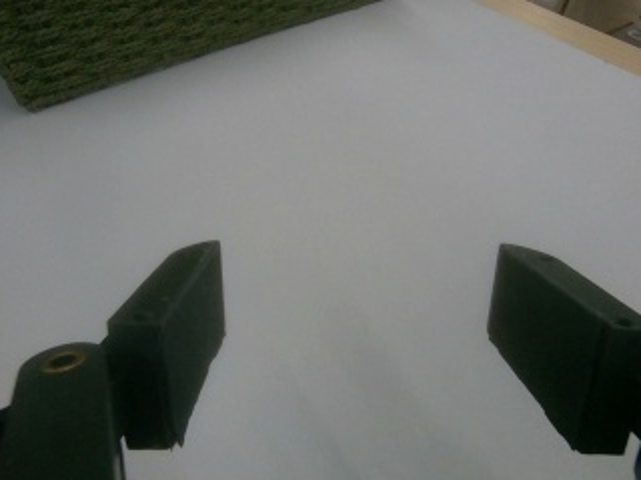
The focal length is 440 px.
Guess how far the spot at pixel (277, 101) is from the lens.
Its depth is about 34.0 centimetres.
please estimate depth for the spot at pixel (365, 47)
Somewhere near 39.6 centimetres.
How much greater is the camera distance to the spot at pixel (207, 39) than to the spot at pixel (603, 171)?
It's 9.0 centimetres farther away.
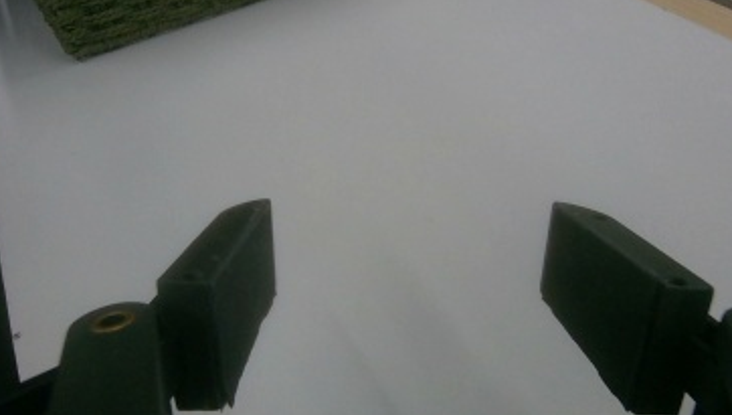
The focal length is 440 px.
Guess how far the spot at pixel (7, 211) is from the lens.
Its depth is about 24.5 centimetres.
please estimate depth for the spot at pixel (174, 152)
Somewhere near 27.0 centimetres.
